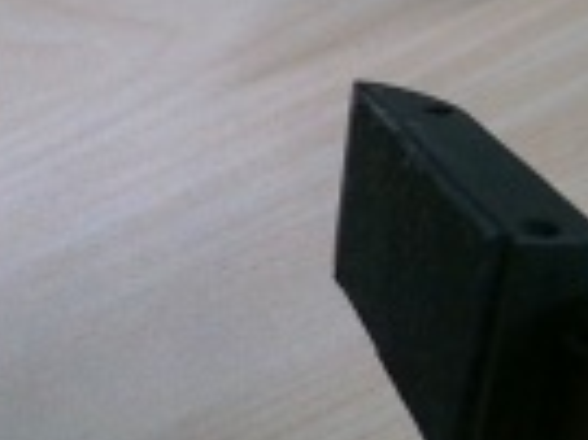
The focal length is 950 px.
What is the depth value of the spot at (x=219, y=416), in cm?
Approx. 15.3 centimetres
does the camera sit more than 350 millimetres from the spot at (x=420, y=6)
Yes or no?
No
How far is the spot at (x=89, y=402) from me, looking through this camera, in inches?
Approx. 5.8 inches
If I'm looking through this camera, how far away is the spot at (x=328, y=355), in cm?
Approx. 16.3 centimetres
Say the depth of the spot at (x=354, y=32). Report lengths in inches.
Approx. 7.9 inches
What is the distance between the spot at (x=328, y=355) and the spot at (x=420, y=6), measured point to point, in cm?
Approx. 8.4 centimetres
